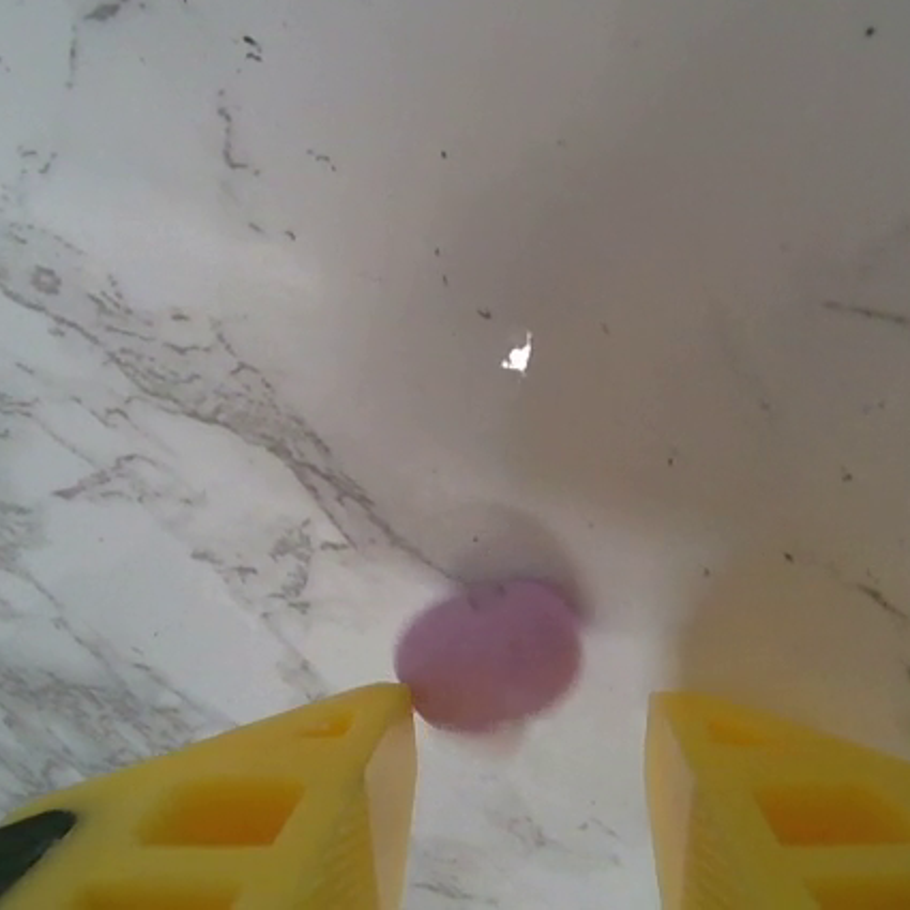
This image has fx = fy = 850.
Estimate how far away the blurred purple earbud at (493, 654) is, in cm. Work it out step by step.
True size ≈ 1.7 cm
Edge pixels: (470, 584), (516, 724)
Size in the image = √((516 - 470)² + (724 - 584)²) = 147 px
Distance from the camera = focal length · true size / size in the image = 850 · 1.7 / 147 = 9.8 cm
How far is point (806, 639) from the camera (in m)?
0.084
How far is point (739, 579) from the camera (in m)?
0.084
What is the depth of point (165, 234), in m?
0.096
